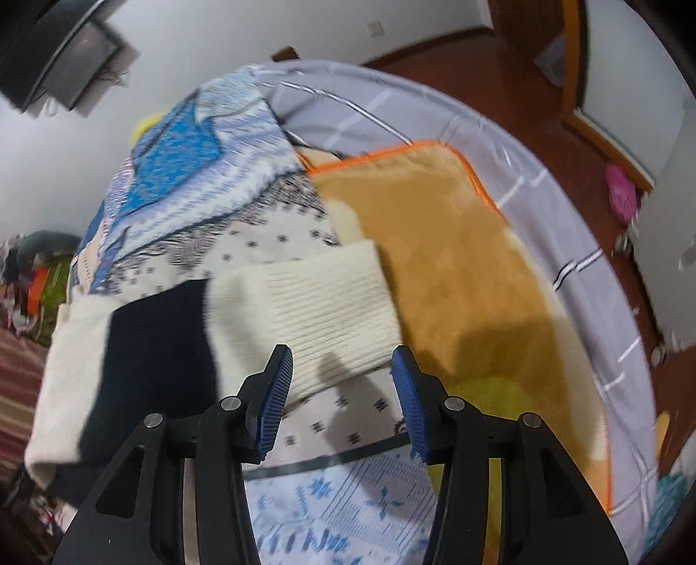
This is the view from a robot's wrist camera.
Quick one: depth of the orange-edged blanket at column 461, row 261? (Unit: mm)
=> Roughly 141 mm
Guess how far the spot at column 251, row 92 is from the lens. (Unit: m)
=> Roughly 0.339 m
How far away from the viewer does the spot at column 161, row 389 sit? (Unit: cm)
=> Roughly 14.3 cm
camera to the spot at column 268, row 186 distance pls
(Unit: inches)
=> Roughly 8.3 in
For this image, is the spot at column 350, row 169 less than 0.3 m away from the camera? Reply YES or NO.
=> YES
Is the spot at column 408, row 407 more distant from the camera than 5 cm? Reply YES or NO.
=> YES
